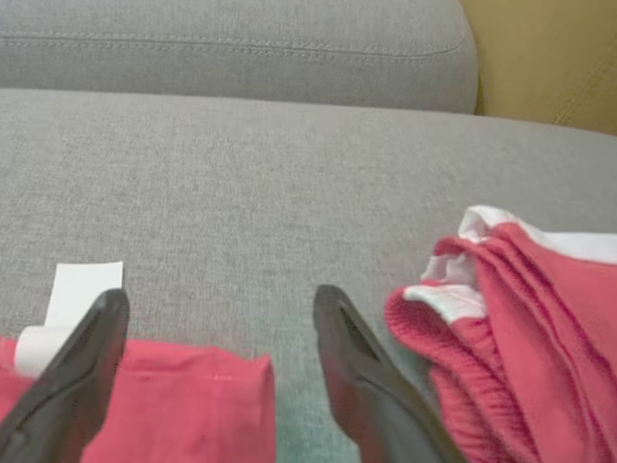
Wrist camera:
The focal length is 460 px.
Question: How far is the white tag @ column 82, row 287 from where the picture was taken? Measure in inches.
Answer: 6

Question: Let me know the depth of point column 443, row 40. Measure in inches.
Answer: 17

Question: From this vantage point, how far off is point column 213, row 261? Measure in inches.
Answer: 7

